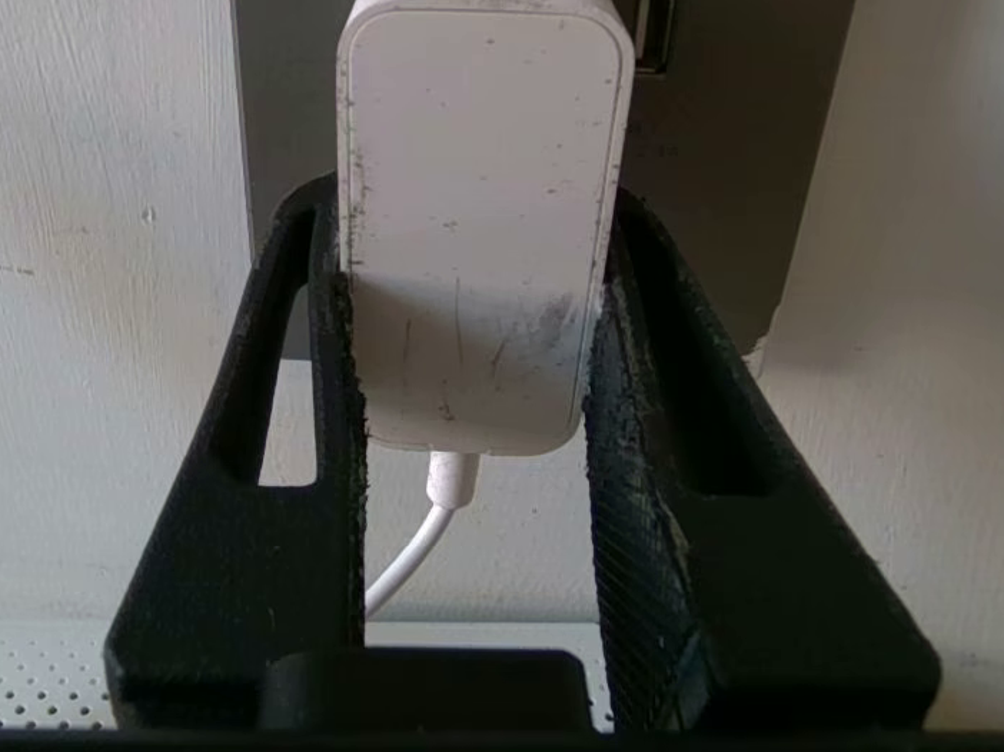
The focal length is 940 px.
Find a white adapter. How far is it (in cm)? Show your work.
Pixel: (485, 56)
Edge pixels: (339, 181), (617, 181)
Span in pixels = 617 - 339 = 278 px
Actual span ≈ 3.1 cm
Distance from the camera = focal length · actual span / span in pixels = 940 · 3.1 / 278 = 10.5 cm
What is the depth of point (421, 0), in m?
0.096
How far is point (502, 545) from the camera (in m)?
0.198
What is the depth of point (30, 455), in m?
0.207
